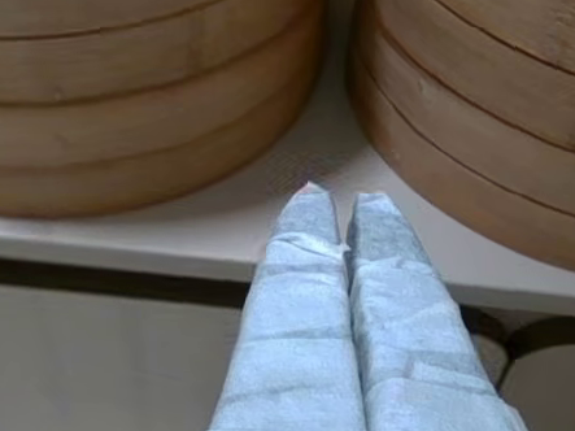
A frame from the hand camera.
From the viewpoint, the counter at <239, 233> is farther than point <558, 66> by approximately 6.2 cm.
The camera sees point <191, 39> at a depth of 32.0 cm.
The extra depth of point <327, 138> over point <210, 1> is 8.5 cm.
A straight line from the counter at <239, 233> to point <558, 66> would be 14.4 cm long.
